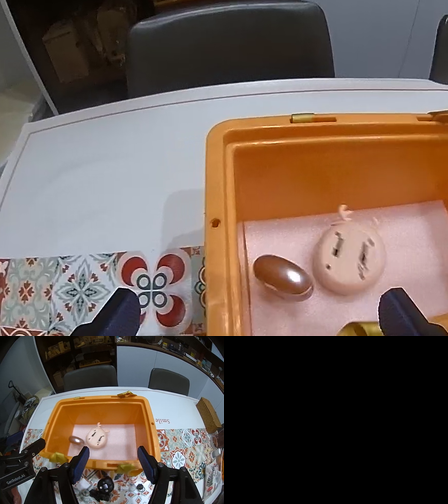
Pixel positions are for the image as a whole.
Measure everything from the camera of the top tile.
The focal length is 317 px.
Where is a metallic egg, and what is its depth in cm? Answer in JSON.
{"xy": [282, 277], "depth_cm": 27.6}
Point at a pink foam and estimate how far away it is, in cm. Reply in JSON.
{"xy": [418, 266], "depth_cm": 31.8}
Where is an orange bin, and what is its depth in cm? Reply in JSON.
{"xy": [219, 183], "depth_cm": 22.0}
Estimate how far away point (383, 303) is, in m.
0.106
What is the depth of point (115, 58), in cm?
93.7
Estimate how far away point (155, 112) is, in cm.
48.6
